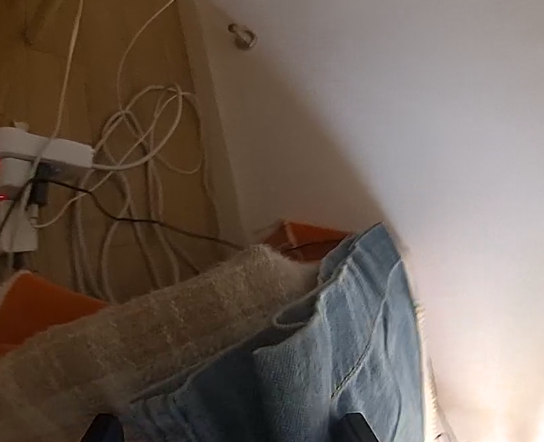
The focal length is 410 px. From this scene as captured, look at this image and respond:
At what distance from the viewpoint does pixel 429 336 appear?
719 millimetres

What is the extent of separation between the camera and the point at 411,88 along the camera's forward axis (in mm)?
730

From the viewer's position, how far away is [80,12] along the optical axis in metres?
0.585

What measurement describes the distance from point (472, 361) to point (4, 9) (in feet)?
3.215

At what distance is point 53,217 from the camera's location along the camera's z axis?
1.582ft

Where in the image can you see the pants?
(338, 404)

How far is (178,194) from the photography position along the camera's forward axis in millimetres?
754

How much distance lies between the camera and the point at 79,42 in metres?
0.597

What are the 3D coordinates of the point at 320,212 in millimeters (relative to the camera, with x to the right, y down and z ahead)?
(94, -17, 806)

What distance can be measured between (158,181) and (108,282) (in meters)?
0.226

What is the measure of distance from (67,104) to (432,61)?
63.5cm

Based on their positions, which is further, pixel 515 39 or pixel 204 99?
pixel 204 99

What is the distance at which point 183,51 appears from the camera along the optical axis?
895 mm

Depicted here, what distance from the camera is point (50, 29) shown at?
1.773 ft

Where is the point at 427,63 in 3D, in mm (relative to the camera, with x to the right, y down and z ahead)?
(296, -313, 717)

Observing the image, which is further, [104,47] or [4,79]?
[104,47]

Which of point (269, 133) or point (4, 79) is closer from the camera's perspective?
point (4, 79)

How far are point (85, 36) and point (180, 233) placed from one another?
401mm
